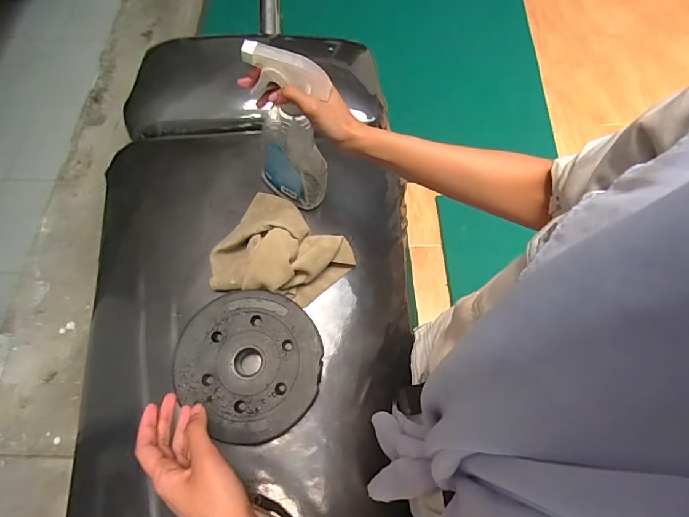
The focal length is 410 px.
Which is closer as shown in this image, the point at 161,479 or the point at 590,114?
the point at 161,479

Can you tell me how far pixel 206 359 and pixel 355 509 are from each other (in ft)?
0.794

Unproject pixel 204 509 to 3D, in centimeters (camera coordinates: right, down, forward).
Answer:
(-9.5, 17.1, 28.1)

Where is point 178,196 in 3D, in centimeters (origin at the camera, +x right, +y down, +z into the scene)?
(-23.6, -8.9, 58.9)

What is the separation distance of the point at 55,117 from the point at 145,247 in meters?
1.559

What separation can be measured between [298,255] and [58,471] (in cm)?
98.5

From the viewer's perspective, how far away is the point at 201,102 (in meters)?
0.683

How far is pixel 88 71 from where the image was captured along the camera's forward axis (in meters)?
1.766

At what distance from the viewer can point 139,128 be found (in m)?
0.708

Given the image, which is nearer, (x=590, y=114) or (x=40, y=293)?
(x=40, y=293)

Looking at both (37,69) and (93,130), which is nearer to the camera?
(93,130)

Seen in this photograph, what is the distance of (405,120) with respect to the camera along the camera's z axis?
2.052m

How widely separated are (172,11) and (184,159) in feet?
4.339

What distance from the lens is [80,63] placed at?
1.761 meters

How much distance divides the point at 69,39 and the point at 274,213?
1883mm

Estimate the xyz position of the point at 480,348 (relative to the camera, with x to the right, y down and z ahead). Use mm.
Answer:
(66, 43, 201)

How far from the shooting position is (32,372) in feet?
3.468

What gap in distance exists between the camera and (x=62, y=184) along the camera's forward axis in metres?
1.309

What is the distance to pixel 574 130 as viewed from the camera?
1.576m

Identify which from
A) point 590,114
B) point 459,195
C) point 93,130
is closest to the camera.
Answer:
point 459,195

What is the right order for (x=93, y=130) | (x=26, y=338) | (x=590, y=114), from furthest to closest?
1. (x=590, y=114)
2. (x=93, y=130)
3. (x=26, y=338)

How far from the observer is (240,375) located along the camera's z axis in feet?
1.571

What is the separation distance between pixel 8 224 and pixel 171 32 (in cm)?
90.1
